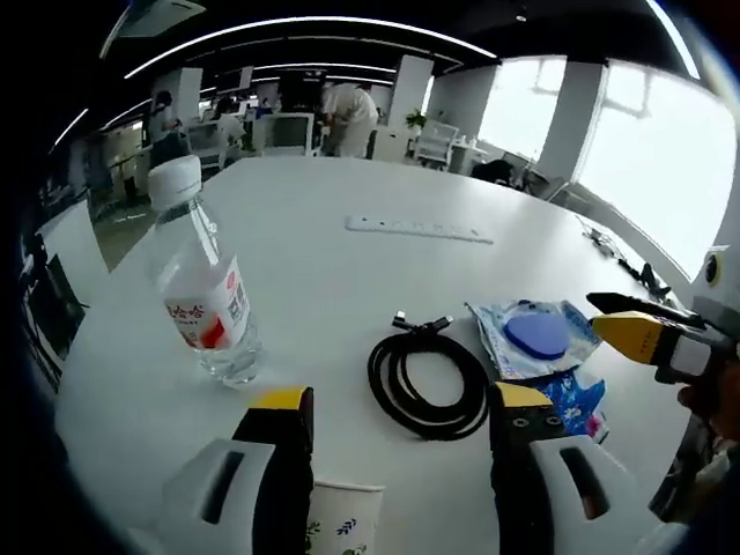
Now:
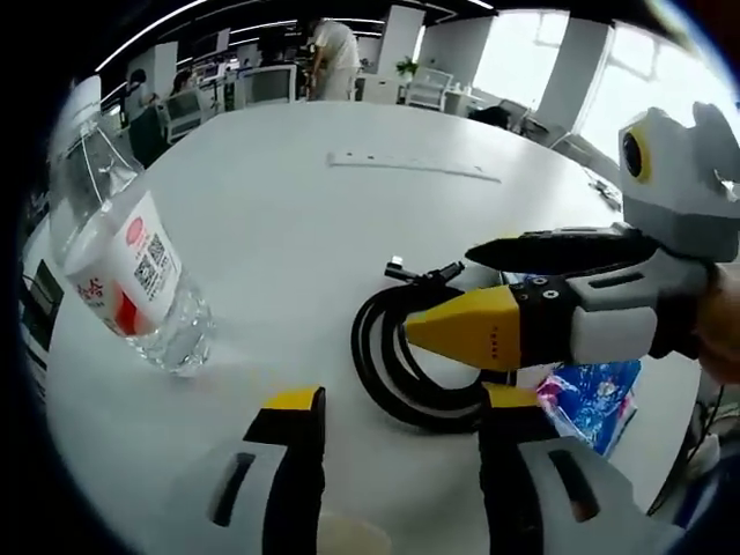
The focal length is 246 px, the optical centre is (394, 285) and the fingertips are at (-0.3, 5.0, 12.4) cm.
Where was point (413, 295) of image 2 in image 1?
[412, 340]
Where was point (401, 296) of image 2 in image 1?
[403, 341]
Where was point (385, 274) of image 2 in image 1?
[392, 324]
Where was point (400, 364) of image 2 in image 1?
[403, 389]
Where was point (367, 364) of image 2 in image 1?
[377, 388]
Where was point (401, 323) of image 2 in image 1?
[403, 360]
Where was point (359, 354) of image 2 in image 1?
[373, 382]
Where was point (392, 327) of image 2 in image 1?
[396, 363]
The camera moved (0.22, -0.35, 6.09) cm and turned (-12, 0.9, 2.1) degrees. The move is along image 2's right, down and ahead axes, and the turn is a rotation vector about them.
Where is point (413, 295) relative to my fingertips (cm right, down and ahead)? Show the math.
Match in image 1: (412, 340)
Lens distortion: small
Without the rotation = (412, 340) rotated by (12, -0.9, -2.1) degrees = (409, 287)
Disparity in y = 287 - 295 = -8 px, too small to triangulate
Depth by eye ~ 17.3 cm
Right of the camera = (x - centre x) * depth / focal length = (413 - 394) * 17.3 / 246 = 1.3 cm
Down from the camera = (y - centre y) * depth / focal length = (295 - 285) * 17.3 / 246 = 0.7 cm
From the fingertips = (right, down, depth) - fingertips = (1.3, 0.7, 17.3) - (-0.3, 5.0, 12.4) = (1.6, -4.3, 4.9) cm
Between the fingers? no
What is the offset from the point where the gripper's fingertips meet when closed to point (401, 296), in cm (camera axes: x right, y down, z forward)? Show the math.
Match in image 1: (403, 341)
Lens distortion: small
Without the rotation = (403, 341) rotated by (12, -0.9, -2.1) degrees = (400, 288)
Disparity in y = 288 - 296 = -8 px, too small to triangulate
Depth by eye ~ 17.0 cm
Right of the camera = (x - centre x) * depth / focal length = (401 - 394) * 17.0 / 246 = 0.5 cm
Down from the camera = (y - centre y) * depth / focal length = (296 - 285) * 17.0 / 246 = 0.8 cm
From the fingertips = (right, down, depth) - fingertips = (0.5, 0.8, 17.0) - (-0.3, 5.0, 12.4) = (0.8, -4.2, 4.6) cm
Between the fingers? no
